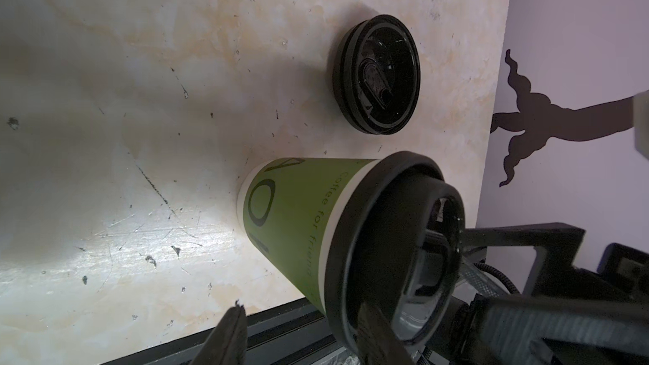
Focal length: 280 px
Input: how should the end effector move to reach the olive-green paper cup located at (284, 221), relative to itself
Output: The move is 0.01 m to the left, 0.00 m up and 0.05 m forward.
